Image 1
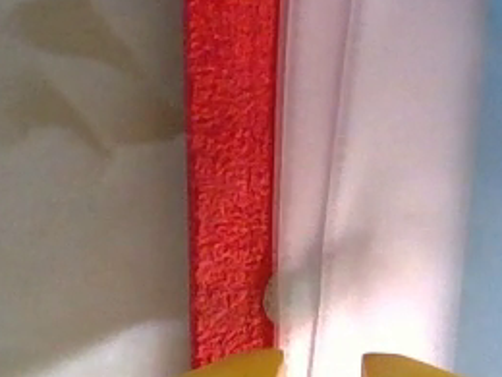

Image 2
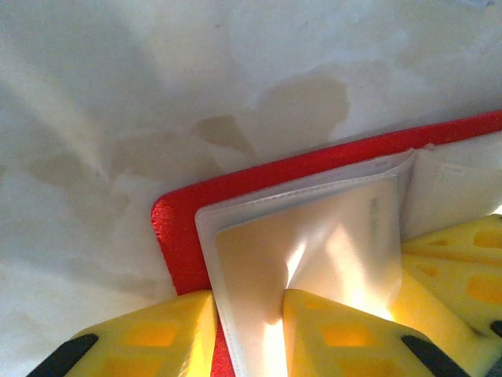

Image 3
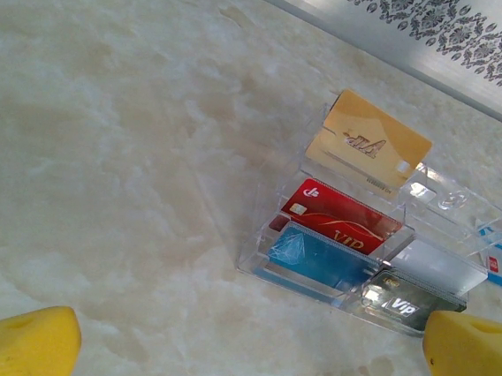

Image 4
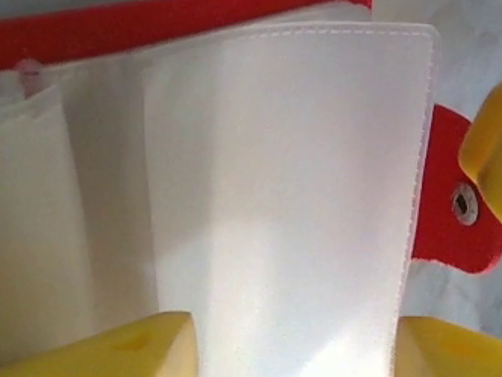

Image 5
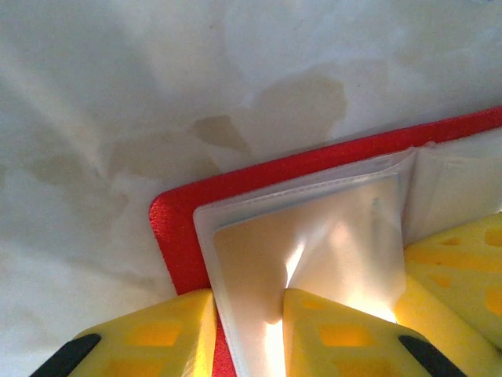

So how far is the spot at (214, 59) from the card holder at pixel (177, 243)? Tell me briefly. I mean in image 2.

Around 4.5 cm.

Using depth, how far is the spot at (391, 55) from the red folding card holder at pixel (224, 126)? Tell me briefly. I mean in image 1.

It comes to 2.3 cm.

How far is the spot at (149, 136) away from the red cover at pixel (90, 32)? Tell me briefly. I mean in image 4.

Estimated: 1.9 cm.

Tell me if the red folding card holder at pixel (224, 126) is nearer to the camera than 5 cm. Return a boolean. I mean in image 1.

false

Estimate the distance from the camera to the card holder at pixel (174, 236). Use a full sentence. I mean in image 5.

The camera is 8.0 cm from the card holder at pixel (174, 236).

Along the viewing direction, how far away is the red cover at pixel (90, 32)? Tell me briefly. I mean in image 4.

The red cover at pixel (90, 32) sits about 8.1 cm away.

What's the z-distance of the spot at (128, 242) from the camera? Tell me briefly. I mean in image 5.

I'd say 7.9 cm.

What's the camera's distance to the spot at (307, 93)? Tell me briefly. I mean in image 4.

I'd estimate 11.3 cm.

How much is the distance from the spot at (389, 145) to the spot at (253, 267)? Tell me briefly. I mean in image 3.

13.8 cm

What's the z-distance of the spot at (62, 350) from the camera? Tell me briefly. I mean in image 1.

It's roughly 10.5 cm from the lens.

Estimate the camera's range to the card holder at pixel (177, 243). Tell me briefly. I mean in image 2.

Looks like 7.9 cm.

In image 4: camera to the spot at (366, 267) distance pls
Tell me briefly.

Around 14.8 cm.

